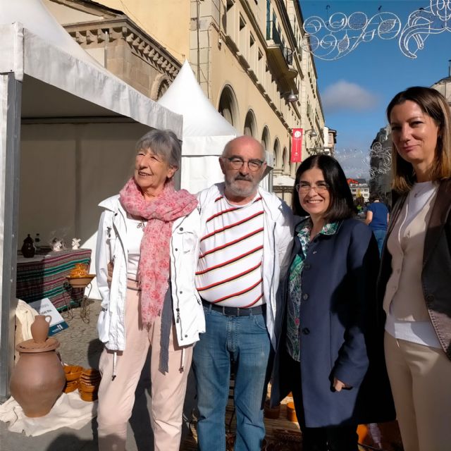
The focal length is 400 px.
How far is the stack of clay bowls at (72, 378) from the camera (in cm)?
328.9
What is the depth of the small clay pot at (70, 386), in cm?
326.4
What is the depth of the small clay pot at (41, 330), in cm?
302.0
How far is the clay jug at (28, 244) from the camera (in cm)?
529.3
